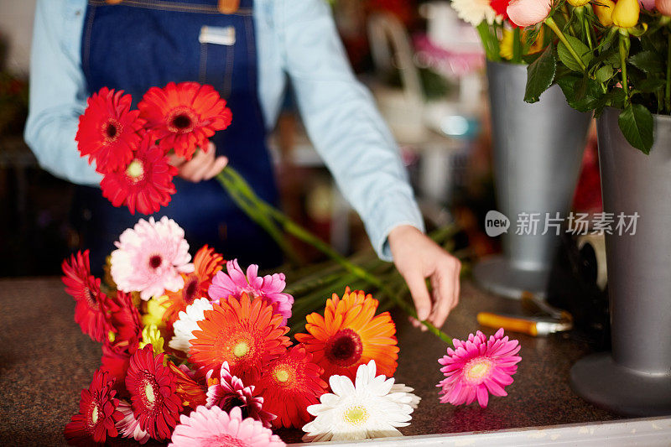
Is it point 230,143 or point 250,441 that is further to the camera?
point 230,143

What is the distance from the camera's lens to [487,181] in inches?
78.5

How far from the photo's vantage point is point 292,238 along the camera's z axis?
2.32 m

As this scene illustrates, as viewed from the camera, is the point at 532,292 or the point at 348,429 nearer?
the point at 348,429

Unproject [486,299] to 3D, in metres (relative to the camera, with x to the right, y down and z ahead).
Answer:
(0.22, 0.11, 0.86)

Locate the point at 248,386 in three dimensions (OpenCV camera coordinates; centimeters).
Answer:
(-7, 13, 48)

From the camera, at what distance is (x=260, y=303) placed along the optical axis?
48 cm

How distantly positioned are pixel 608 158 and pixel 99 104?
46 centimetres

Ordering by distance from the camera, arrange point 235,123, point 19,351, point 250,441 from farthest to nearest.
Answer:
point 235,123 → point 19,351 → point 250,441

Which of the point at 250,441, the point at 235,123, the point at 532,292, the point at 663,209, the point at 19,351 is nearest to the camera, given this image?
the point at 250,441

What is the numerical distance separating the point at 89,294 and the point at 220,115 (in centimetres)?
21

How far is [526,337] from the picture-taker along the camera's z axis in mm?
741

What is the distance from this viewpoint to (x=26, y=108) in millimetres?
1776

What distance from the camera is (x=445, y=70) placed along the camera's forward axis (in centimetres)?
273

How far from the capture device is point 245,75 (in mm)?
979

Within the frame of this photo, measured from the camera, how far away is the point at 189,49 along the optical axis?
3.04ft

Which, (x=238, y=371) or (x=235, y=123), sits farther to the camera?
(x=235, y=123)

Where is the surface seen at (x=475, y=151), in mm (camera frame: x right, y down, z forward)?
(606, -311, 2570)

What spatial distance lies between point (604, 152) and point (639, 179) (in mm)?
41

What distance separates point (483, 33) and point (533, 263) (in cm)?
34

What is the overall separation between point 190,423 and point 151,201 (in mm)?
190

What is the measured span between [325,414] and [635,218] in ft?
1.08

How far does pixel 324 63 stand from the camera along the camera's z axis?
920 mm
